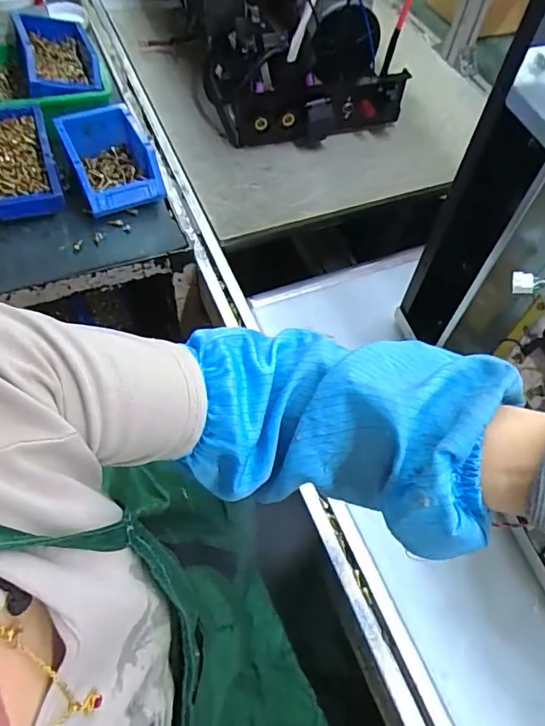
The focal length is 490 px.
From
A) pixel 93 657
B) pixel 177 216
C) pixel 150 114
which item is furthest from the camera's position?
pixel 150 114

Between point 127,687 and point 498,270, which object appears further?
point 498,270

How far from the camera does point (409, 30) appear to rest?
1.079m

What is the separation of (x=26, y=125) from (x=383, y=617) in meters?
0.752

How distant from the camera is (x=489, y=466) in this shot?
0.845 feet

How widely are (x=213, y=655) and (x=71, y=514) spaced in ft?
1.136

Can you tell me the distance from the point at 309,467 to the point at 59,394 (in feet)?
0.478

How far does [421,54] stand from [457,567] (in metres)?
1.025

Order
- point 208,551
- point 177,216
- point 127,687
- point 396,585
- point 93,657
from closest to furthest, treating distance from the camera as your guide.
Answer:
point 93,657, point 127,687, point 396,585, point 208,551, point 177,216

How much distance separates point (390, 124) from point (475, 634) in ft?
2.618

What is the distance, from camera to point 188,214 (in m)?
0.735

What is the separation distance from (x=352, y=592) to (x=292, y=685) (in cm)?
17.7

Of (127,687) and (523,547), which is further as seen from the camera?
(523,547)

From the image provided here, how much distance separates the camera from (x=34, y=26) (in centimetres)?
73.4

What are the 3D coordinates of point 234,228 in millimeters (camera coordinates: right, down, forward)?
(-55, -198, 727)

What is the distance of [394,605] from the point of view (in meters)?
0.499

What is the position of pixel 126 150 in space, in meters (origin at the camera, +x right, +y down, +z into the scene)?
(-0.213, -0.310, 0.721)

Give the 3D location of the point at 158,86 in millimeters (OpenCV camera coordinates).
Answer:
(-203, -493, 881)

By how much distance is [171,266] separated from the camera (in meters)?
0.684

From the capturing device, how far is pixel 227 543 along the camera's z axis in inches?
24.35

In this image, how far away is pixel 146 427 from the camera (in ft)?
0.897

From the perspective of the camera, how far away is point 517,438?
25.5cm

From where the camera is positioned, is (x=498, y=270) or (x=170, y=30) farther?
(x=170, y=30)
